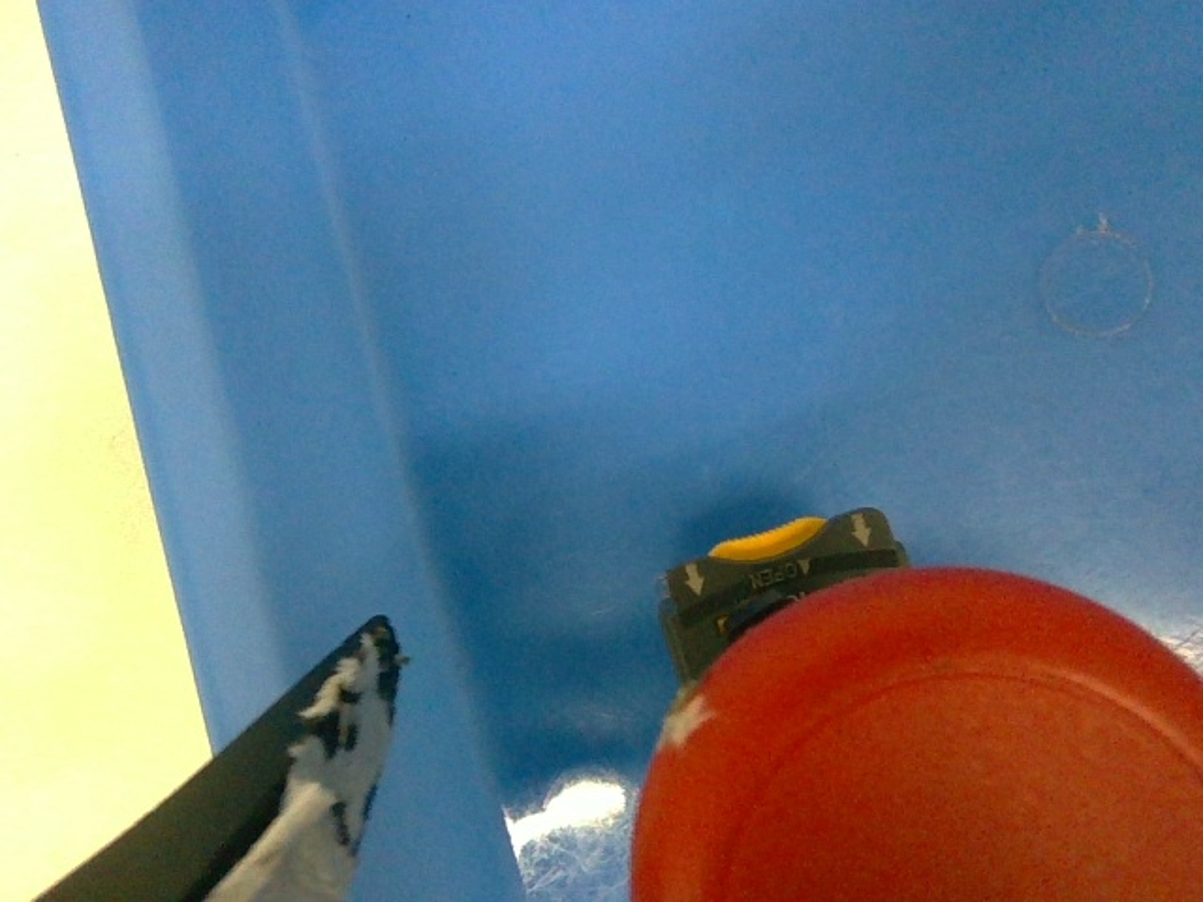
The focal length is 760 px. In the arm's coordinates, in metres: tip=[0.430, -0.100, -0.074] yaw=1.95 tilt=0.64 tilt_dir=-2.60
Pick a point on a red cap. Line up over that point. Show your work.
Red cap: pixel (921, 743)
Going straight down, the gripper lands at: (686, 641)
Error right in the image ≈ 0.020 m
Error up in the image ≈ -0.003 m
Image right, in the arm's axes = (cos(yaw), sin(yaw)) = (cos(1.95), sin(1.95)) = (-0.370, 0.929)
Image up, in the arm's axes = (-sin(yaw), cos(yaw)) = (-0.929, -0.370)
Move = error right × image right + error up × image up = 0.020 × (-0.370, 0.929) + (-0.003) × (-0.929, -0.370) = (-0.005, 0.020) m
New position = tip + move = (0.430, -0.100) + (-0.005, 0.020) = (0.425, -0.080) m
Distance to move = √((-0.005)² + 0.020²) = 0.021 m
Lined up to begin with (within 0.02 m)? 0.021 ≥ 0.02, so no
